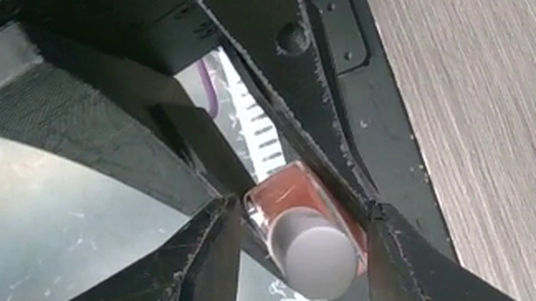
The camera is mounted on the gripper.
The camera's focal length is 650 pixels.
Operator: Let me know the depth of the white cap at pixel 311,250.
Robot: 5.2 in.
